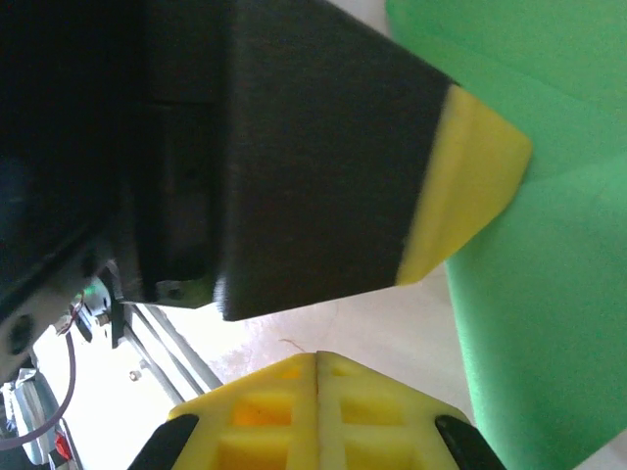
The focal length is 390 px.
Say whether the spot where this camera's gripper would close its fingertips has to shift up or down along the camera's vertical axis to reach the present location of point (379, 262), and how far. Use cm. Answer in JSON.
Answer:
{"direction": "up", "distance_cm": 2.9}

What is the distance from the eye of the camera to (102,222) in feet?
0.22

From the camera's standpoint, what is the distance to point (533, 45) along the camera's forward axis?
8.0cm

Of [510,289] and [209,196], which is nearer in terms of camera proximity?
[209,196]

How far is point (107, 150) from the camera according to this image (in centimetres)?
6.1

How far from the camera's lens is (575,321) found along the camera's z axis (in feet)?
0.29

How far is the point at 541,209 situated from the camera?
8.7 centimetres

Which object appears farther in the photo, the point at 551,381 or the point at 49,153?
the point at 551,381

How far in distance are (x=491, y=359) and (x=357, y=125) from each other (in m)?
0.08

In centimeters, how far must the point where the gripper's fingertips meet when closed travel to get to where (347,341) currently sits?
4.7

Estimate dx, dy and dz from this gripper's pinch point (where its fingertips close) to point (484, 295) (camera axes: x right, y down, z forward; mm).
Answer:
(44, -18, 7)

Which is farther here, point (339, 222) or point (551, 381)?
point (551, 381)

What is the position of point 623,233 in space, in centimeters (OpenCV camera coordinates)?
(6.3, 0.0, 7.7)

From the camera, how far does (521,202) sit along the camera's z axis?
89mm

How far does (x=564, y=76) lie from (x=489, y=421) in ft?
0.30

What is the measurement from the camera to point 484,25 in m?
0.09

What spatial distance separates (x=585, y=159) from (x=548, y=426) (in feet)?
0.22

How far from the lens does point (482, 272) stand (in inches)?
3.90

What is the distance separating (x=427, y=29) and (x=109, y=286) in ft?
0.94

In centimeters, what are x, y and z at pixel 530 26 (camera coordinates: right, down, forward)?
(4.6, -4.4, 8.0)

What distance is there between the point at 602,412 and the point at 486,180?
2.52 inches

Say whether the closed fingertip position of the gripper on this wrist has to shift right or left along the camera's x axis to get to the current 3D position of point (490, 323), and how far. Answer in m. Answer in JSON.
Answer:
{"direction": "right", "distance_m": 0.046}

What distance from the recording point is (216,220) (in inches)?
2.68

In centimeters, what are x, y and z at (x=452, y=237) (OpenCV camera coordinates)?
(2.6, 0.0, 7.1)

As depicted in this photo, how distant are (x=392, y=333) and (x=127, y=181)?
0.09 metres
